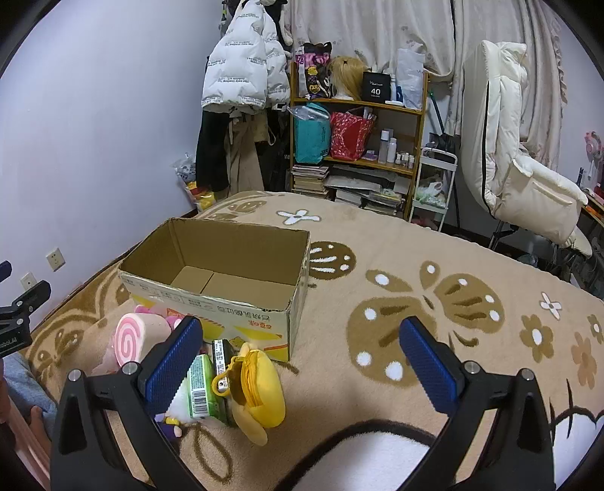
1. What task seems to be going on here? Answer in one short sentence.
The gripper seems to be moving small items into or out of an open cardboard box.
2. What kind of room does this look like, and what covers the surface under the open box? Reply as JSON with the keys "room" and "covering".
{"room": "bedroom", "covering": "tan patterned blanket"}
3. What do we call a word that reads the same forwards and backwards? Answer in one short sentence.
A word that reads the same both ways is called a palindrome.
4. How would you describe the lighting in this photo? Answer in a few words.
Fairly bright and even
5. Kindly provide the distance between the spot at pixel (223, 90) and the spot at pixel (107, 303). Give it in cm. Answer in JSON.
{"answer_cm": 89.6}
6. Find the distance between the spot at pixel (205, 384) and the blanket at (415, 264). Give it in cm. Answer in JSON.
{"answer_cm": 42.7}
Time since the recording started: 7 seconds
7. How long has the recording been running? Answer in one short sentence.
The recording has been running for 7 seconds.
